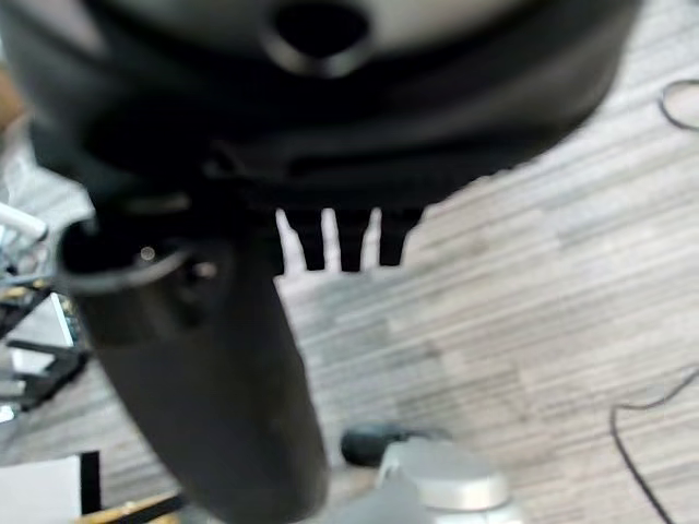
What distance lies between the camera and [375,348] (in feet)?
1.992

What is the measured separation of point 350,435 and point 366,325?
0.633ft

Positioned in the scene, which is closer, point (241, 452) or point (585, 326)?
point (241, 452)

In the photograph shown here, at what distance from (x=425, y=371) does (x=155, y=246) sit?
22.55 inches

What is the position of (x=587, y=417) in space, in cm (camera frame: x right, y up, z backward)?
(36.3, -21.9, -49.9)

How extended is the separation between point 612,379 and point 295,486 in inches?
24.02

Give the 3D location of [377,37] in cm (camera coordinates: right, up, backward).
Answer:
(0.4, 3.0, -4.1)

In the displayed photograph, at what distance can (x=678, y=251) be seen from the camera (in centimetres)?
52.1

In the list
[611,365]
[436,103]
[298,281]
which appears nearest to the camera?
[436,103]

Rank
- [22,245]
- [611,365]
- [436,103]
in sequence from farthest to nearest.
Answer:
[22,245] → [611,365] → [436,103]

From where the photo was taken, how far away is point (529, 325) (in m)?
0.547

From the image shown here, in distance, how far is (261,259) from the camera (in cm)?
6.1

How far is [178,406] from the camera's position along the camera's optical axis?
0.182 feet

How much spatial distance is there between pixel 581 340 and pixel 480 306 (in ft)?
0.521

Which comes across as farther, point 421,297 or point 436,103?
point 421,297

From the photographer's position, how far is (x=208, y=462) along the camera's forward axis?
0.063 meters

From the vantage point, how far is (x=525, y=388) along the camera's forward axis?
0.525 metres

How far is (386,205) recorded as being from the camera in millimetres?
67

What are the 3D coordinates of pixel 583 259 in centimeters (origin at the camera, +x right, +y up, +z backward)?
(39.8, 2.4, -55.6)

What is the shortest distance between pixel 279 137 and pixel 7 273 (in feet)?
4.236

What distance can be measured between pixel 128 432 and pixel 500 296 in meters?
0.845

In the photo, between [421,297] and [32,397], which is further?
[32,397]

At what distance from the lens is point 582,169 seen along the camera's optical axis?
593 millimetres
